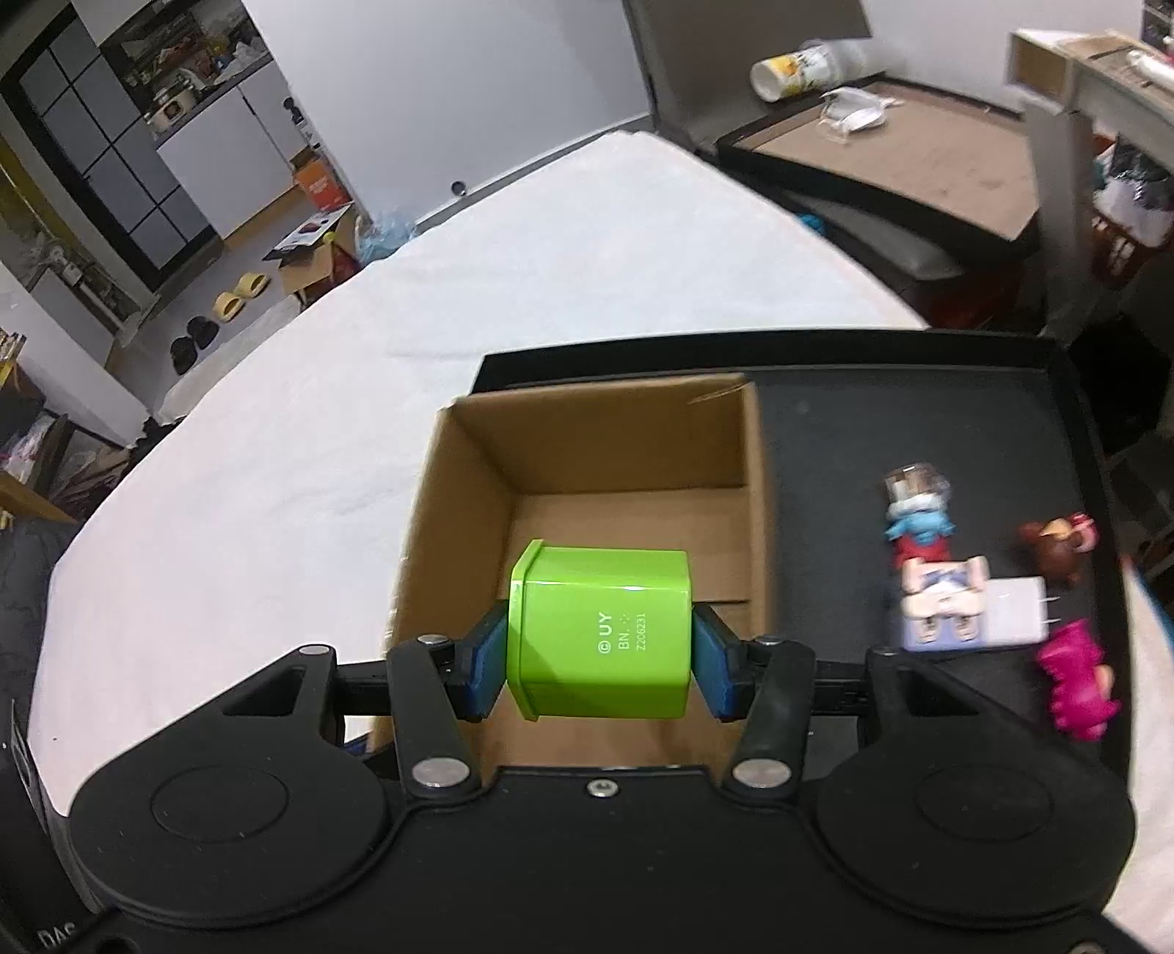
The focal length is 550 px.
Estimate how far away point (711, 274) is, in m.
0.417
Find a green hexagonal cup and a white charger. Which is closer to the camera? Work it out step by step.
Green hexagonal cup: pixel (602, 639), depth ≈ 12.4 cm
White charger: pixel (1013, 610), depth ≈ 21.6 cm
Depths: 12.4 < 21.6
Answer: green hexagonal cup
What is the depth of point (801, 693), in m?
0.075
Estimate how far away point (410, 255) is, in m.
0.566
